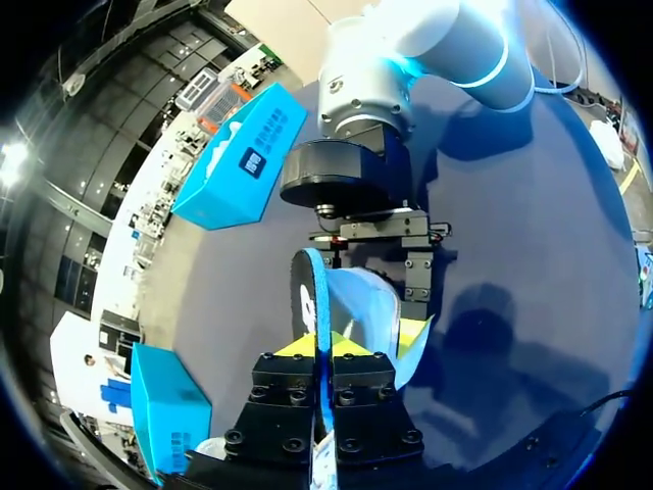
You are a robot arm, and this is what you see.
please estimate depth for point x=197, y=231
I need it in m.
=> 3.515 metres.
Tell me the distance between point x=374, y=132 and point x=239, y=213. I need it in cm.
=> 34.4 centimetres.
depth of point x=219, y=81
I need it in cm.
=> 206.8 centimetres.
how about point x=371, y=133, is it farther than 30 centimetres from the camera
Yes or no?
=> No.
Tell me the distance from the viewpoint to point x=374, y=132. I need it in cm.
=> 14.2 centimetres.
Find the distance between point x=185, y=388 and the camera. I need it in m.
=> 0.324 metres.
